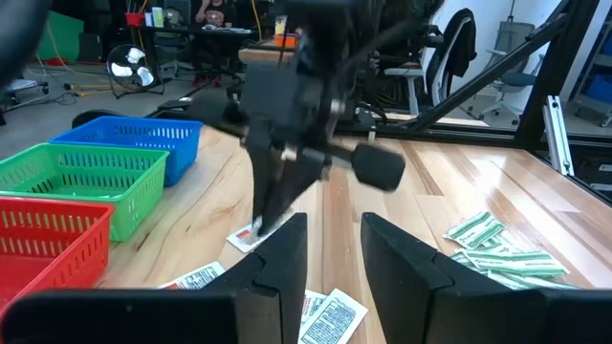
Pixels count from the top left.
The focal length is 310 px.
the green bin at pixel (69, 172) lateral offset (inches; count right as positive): -12
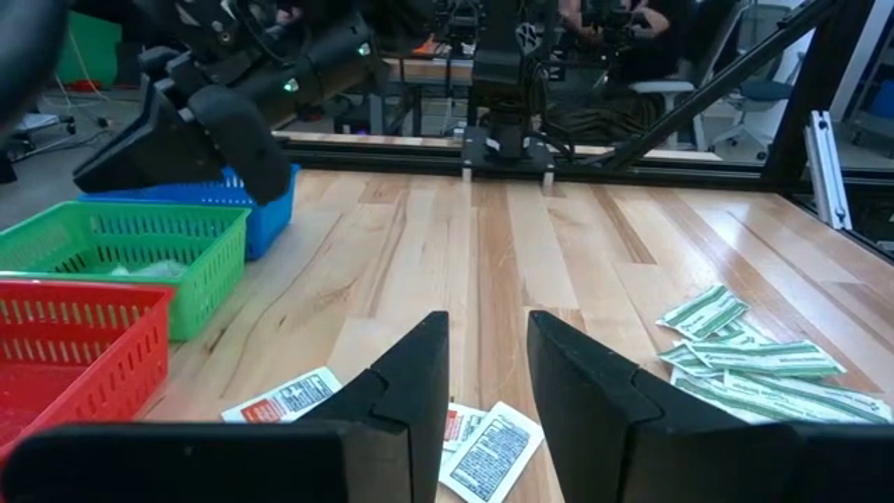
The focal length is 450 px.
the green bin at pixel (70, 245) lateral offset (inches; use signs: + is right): -12
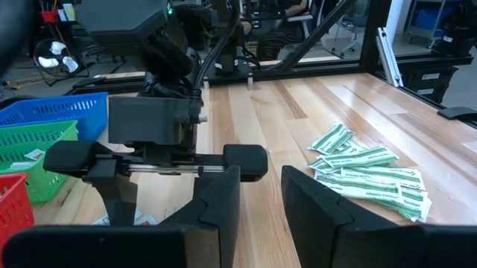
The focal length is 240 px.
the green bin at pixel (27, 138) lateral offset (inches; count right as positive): -12
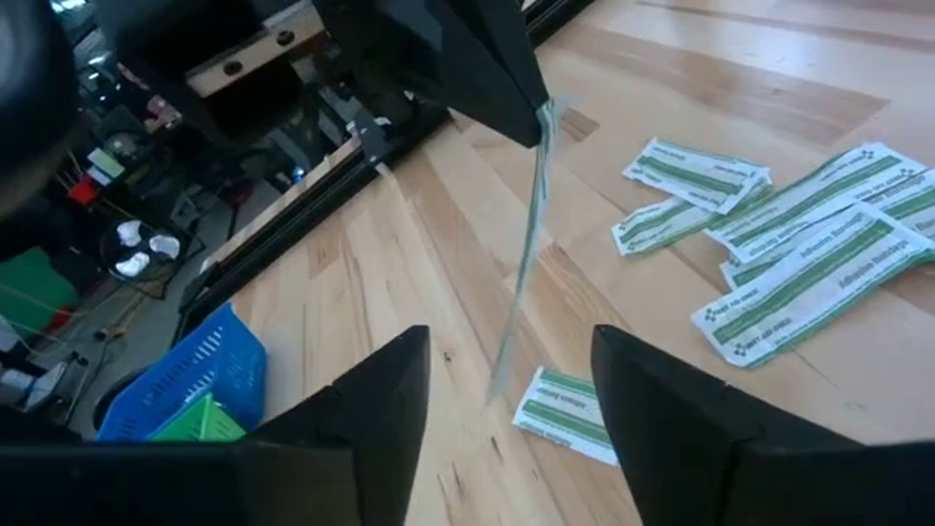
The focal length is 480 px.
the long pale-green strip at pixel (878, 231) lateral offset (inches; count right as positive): +6
